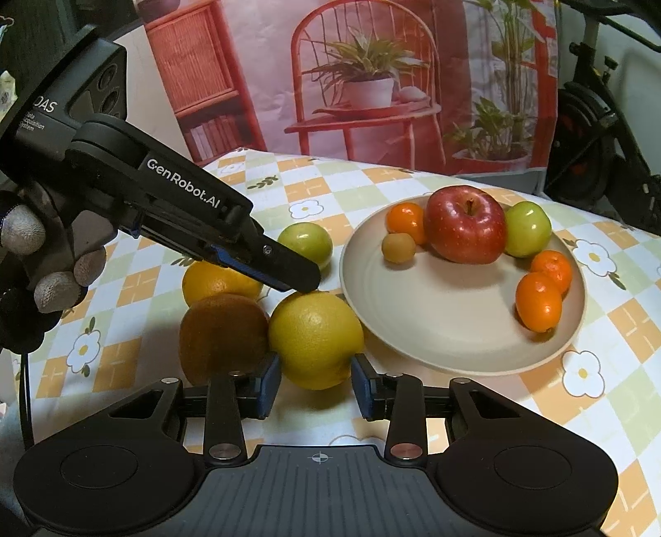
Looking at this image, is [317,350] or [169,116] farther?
[169,116]

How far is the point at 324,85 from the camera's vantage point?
2.270ft

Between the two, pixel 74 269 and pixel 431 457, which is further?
pixel 74 269

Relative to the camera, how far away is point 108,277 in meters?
0.350

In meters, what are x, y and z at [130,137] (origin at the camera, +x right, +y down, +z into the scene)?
(-0.069, -0.056, 0.089)

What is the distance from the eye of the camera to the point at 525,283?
7.01 inches

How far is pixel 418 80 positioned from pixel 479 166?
380mm

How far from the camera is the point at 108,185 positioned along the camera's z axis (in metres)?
0.106

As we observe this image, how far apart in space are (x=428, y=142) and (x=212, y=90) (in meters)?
0.646

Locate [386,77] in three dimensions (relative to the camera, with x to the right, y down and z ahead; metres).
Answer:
(0.190, -0.578, 0.684)

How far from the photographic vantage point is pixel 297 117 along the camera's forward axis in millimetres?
750

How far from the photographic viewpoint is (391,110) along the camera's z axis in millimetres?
756

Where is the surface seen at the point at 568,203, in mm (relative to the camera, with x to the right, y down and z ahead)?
(1038, -354, 917)

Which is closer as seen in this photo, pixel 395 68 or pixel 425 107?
pixel 395 68

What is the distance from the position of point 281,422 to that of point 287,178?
0.356 metres

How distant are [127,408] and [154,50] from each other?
2.898ft

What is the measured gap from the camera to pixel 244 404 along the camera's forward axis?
92mm

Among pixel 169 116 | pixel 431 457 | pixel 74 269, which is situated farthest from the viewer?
pixel 169 116

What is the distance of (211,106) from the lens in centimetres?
68.4

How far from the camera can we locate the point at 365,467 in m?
0.052

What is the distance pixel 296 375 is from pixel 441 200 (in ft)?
0.537

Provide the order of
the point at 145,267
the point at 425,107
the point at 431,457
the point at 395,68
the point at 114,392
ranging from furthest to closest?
the point at 425,107, the point at 395,68, the point at 145,267, the point at 114,392, the point at 431,457

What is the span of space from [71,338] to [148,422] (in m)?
0.333
